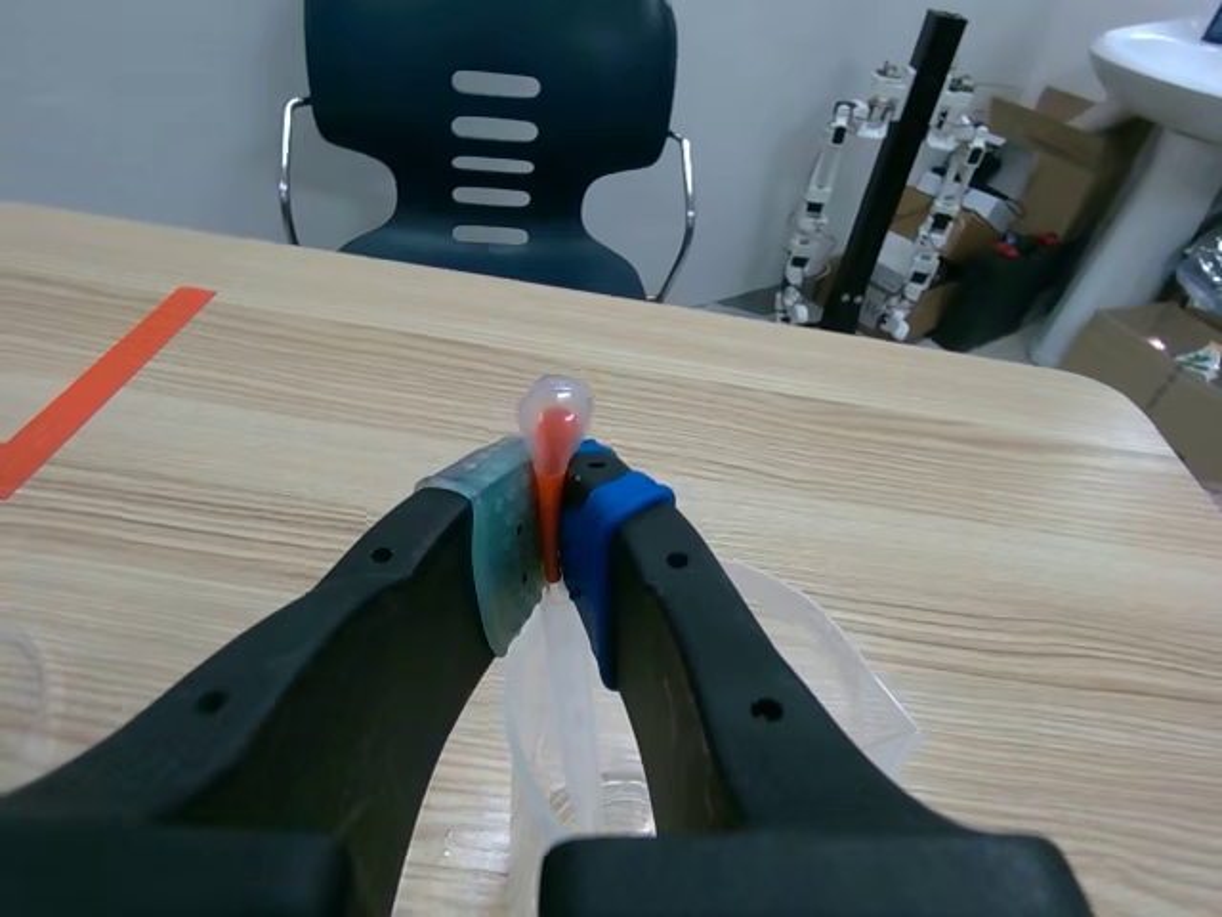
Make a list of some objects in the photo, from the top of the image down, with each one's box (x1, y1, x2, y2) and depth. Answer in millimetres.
1. dark blue chair: [279, 0, 695, 298], 985 mm
2. white pedestal sink: [1031, 21, 1222, 367], 1565 mm
3. cardboard box: [989, 88, 1149, 241], 1828 mm
4. cardboard box: [890, 185, 1008, 264], 1833 mm
5. cardboard box: [1062, 304, 1222, 483], 1721 mm
6. clear plastic cup: [0, 617, 50, 793], 221 mm

